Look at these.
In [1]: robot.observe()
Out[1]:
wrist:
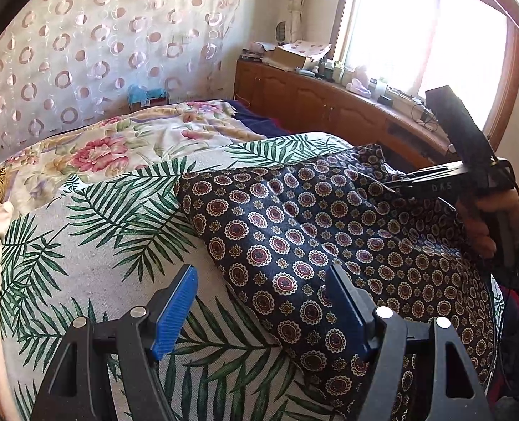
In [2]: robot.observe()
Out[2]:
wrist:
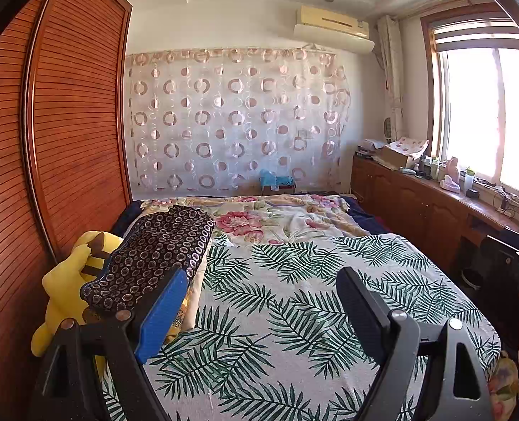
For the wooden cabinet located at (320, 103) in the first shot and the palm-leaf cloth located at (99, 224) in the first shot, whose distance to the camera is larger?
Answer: the wooden cabinet
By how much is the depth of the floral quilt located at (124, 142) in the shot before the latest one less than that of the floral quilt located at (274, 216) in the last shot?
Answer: 49.3 centimetres
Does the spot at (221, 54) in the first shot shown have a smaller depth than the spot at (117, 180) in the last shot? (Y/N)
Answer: N
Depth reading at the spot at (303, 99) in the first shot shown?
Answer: 139.9 centimetres
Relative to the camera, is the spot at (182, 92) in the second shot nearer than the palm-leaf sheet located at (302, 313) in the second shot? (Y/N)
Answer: N
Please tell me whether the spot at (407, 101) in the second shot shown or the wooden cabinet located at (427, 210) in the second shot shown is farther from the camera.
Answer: the spot at (407, 101) in the second shot shown
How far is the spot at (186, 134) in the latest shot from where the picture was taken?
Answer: 188.4 centimetres
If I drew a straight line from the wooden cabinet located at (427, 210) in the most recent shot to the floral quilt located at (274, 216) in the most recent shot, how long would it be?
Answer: 111.6 centimetres
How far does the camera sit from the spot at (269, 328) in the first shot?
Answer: 12.2 centimetres
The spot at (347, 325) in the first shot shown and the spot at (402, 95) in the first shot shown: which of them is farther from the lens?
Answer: the spot at (402, 95) in the first shot shown
